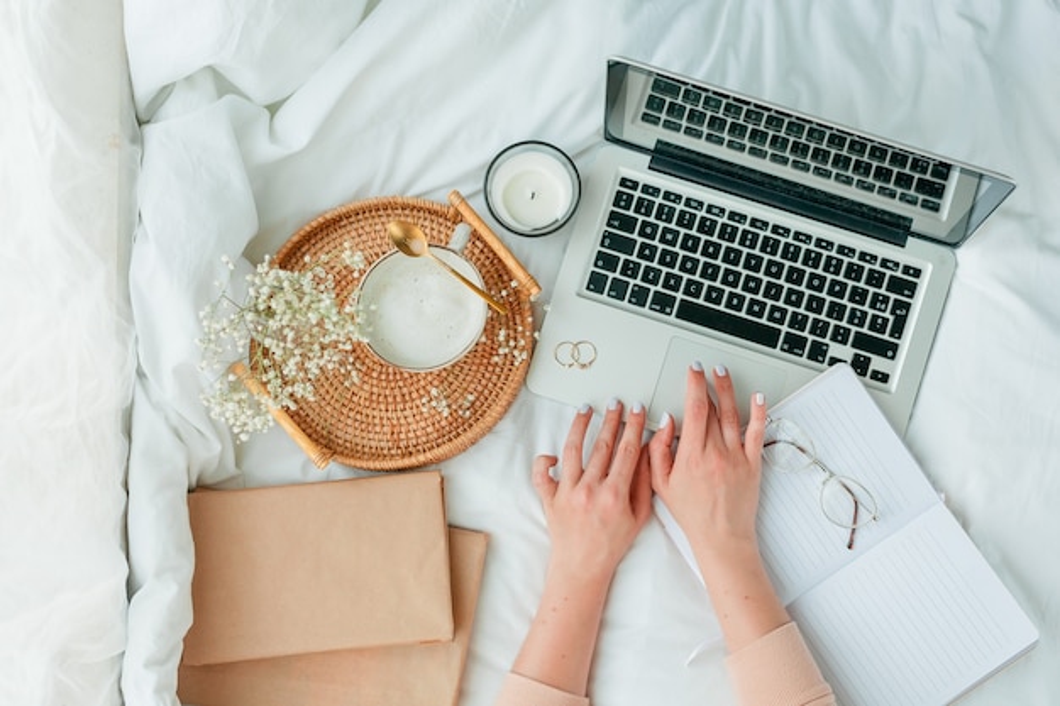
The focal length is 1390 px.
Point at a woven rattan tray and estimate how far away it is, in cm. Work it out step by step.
Location: (400, 395)
Edges: (393, 469), (434, 202)
Apparent span = sqrt((434 - 393)^2 + (469 - 202)^2) = 270 px
Physical span: about 23.1 cm
Distance = focal length * physical span / apparent span = 1390 * 23.1 / 270 = 118.9 cm
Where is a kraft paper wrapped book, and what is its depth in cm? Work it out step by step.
Location: (319, 569)
Edges: (193, 586), (447, 549)
Apparent span = sqrt((447 - 193)^2 + (586 - 549)^2) = 257 px
Physical span: about 21.4 cm
Distance = focal length * physical span / apparent span = 1390 * 21.4 / 257 = 115.7 cm
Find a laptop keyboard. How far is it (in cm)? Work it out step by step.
Location: (754, 281)
Edges: (601, 234), (903, 325)
Apparent span = sqrt((903 - 601)^2 + (325 - 234)^2) = 315 px
Physical span: about 26.9 cm
Distance = focal length * physical span / apparent span = 1390 * 26.9 / 315 = 118.7 cm
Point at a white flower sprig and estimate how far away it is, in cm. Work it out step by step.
Location: (278, 341)
Edges: (210, 415), (359, 253)
Apparent span = sqrt((359 - 210)^2 + (415 - 253)^2) = 220 px
Physical span: about 18.2 cm
Distance = focal length * physical span / apparent span = 1390 * 18.2 / 220 = 115.0 cm
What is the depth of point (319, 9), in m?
1.165
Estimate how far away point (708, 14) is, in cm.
122.6
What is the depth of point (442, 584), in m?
1.149
